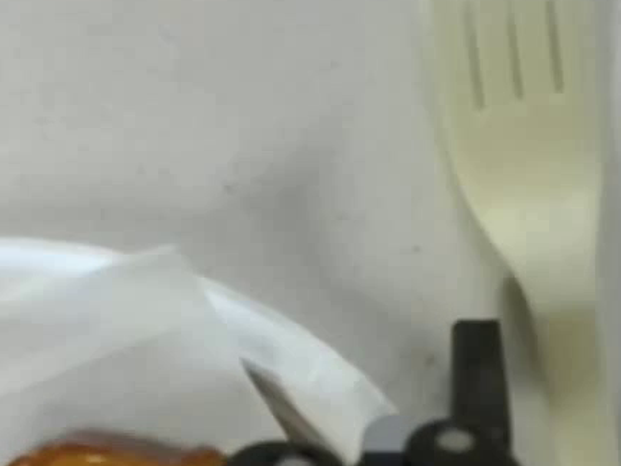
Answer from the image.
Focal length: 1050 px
Along the camera's viewing axis, the pale cream plastic fork at pixel (551, 203) is sixteen centimetres out.
The distance of the surface at (132, 212) from the pale cream plastic fork at pixel (551, 203) is about six centimetres.
From where the picture was taken, the surface at (483, 262) is about seventeen centimetres away.
Measured from the camera, the surface at (216, 94) is sixteen centimetres away.
The z-distance from the camera to the surface at (111, 89) is sixteen centimetres.
Seen from the camera, the surface at (279, 20) lies at a depth of sixteen centimetres.
In camera coordinates, the surface at (132, 212) has a depth of seventeen centimetres.
